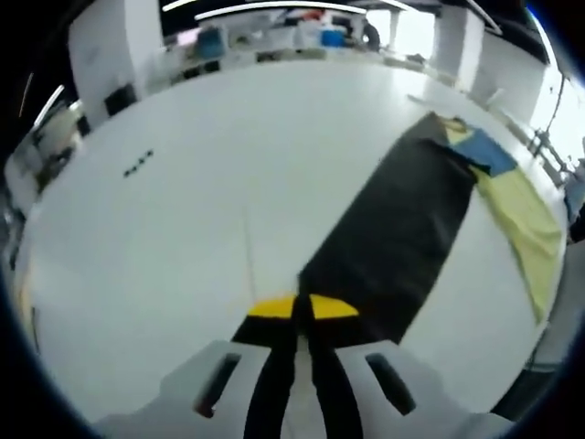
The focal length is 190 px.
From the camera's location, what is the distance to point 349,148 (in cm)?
22.4

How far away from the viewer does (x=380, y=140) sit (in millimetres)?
240

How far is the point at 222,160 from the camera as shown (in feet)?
0.699

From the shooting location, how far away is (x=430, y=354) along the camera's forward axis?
0.088 metres

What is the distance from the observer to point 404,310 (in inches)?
4.39

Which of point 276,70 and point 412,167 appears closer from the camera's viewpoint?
point 412,167

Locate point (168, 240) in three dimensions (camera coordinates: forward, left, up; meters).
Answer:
(0.148, 0.120, -0.023)

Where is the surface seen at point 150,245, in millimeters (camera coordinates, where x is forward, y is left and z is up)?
(144, 143, -30)

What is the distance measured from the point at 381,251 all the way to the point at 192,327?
15.3 cm

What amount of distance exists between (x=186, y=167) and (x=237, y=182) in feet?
0.280

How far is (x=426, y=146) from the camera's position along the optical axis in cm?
23.4

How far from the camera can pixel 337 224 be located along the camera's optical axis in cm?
15.6

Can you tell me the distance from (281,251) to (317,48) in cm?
242.2

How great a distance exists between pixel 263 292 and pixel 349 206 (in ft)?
0.335

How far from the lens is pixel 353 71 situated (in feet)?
1.815

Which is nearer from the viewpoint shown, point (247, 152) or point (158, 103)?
point (247, 152)

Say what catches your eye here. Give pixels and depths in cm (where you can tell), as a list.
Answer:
- T-shirt [516,206]
- template [402,229]: 15.2 cm
- big white table [183,210]: 16.9 cm

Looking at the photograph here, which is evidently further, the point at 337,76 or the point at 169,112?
the point at 337,76
